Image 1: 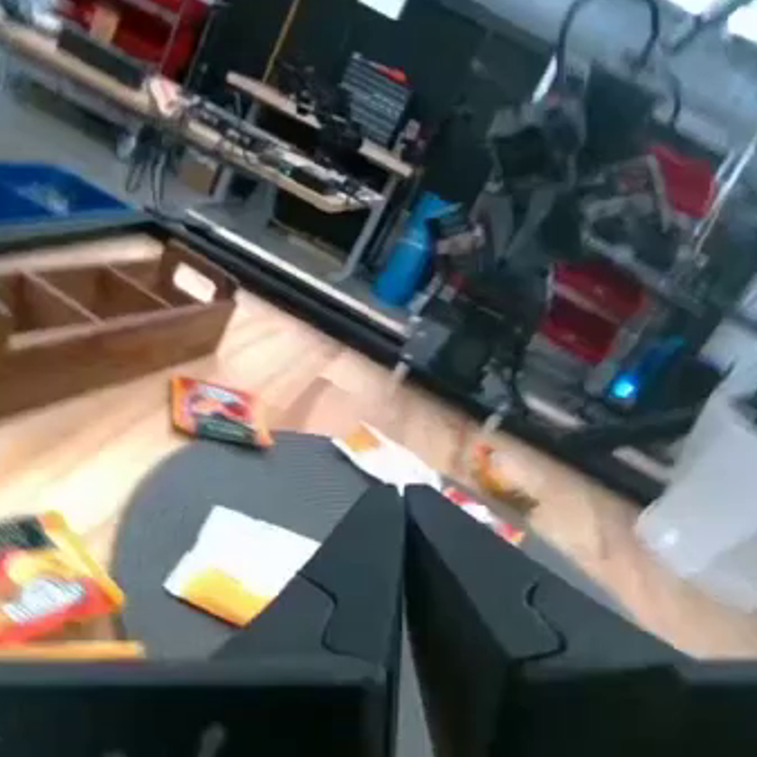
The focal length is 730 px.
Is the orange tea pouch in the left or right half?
left
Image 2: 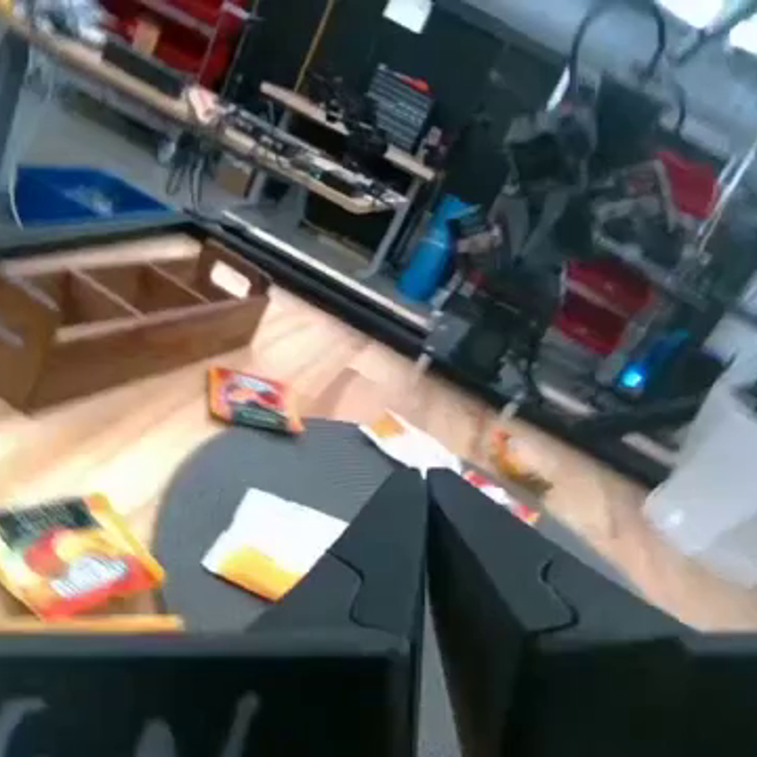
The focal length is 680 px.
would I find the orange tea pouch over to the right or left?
left
